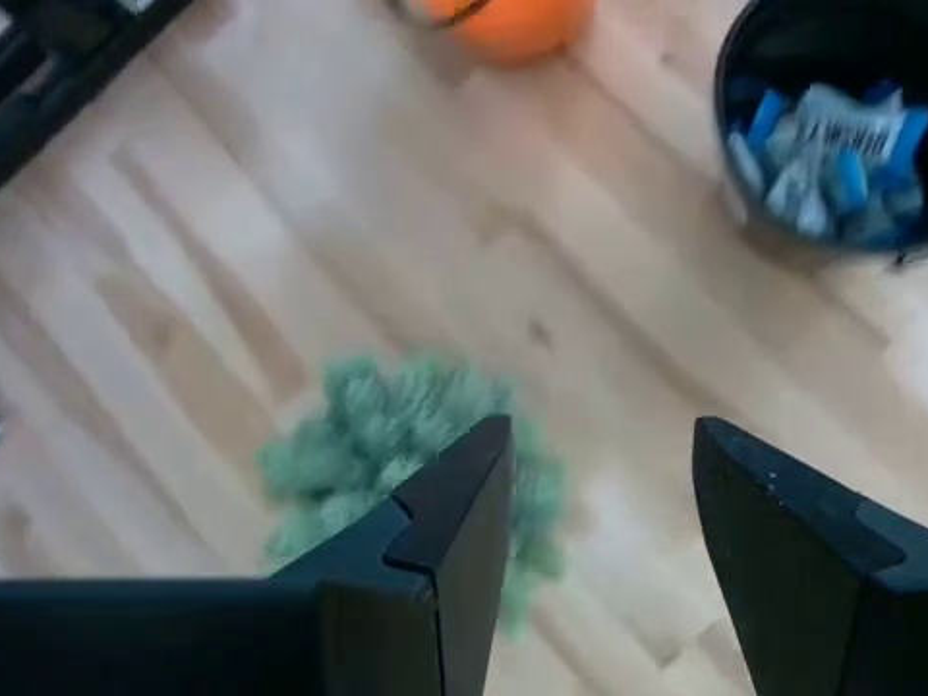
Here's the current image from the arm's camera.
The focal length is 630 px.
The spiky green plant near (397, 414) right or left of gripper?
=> Left
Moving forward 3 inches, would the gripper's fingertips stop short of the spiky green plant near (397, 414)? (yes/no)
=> Yes
